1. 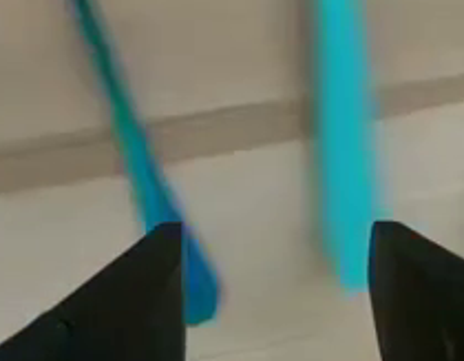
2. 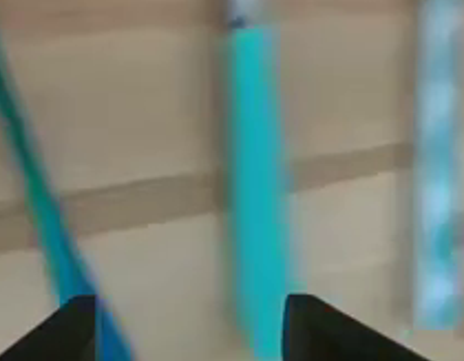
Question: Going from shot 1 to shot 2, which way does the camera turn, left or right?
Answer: right

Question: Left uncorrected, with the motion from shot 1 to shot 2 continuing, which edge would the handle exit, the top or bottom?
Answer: bottom

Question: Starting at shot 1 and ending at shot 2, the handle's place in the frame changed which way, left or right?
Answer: left

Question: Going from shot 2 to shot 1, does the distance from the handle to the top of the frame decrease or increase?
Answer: decrease

